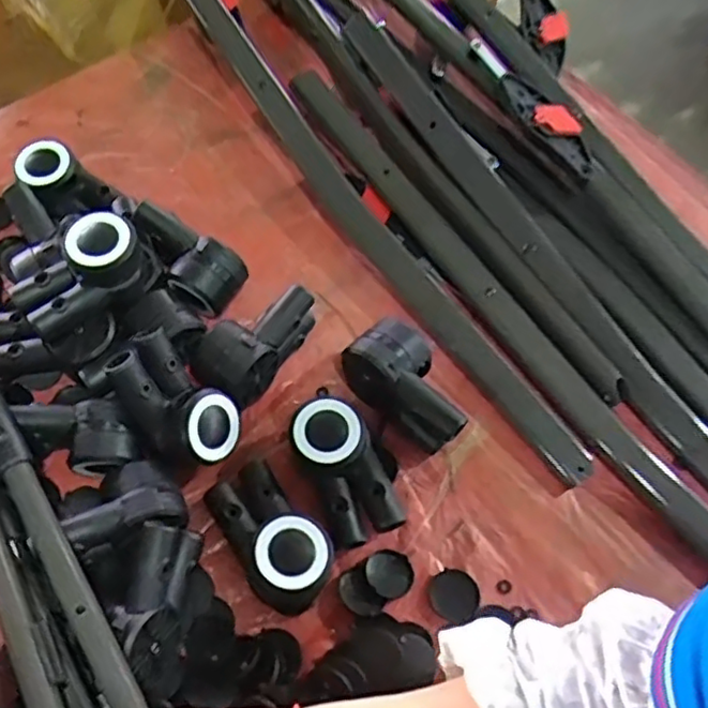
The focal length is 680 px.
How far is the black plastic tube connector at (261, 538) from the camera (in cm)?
48.5
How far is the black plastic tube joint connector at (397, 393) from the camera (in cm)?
52.6
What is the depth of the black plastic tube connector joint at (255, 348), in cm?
54.4
